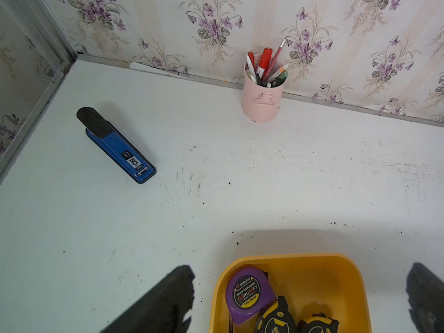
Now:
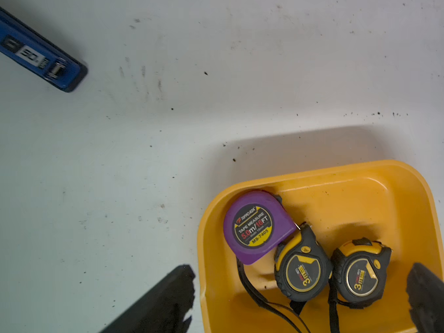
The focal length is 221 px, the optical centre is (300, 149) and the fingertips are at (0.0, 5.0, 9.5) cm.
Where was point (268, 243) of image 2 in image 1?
[255, 306]
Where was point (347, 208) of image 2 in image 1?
[310, 289]
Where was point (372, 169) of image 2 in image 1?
[327, 258]
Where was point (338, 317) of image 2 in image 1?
out of view
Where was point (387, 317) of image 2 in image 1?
out of view
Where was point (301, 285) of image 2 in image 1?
out of view
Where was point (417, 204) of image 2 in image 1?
[356, 290]
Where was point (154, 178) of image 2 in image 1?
[180, 250]
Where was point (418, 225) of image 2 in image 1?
[356, 304]
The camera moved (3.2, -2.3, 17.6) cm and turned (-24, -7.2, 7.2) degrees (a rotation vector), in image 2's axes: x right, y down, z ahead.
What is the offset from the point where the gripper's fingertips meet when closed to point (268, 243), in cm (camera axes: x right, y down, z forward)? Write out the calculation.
Match in image 1: (255, 306)
Lens distortion: small, but non-square pixels can throw off triangulation
Depth ≈ 24.1 cm
Right of the camera ≈ -3.5 cm
Down from the camera ≈ 9.5 cm
From the fingertips = (right, down, depth) - fingertips = (-3.5, 9.5, 24.1) - (0.0, 5.0, 9.5) = (-3.5, 4.5, 14.6) cm
Between the fingers? no
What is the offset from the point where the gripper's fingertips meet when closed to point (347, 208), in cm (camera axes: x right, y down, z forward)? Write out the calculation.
Match in image 1: (310, 289)
Lens distortion: small, but non-square pixels can throw off triangulation
Depth ≈ 28.8 cm
Right of the camera ≈ 6.1 cm
Down from the camera ≈ 7.1 cm
From the fingertips = (right, down, depth) - fingertips = (6.1, 7.1, 28.8) - (0.0, 5.0, 9.5) = (6.1, 2.1, 19.3) cm
Between the fingers? no
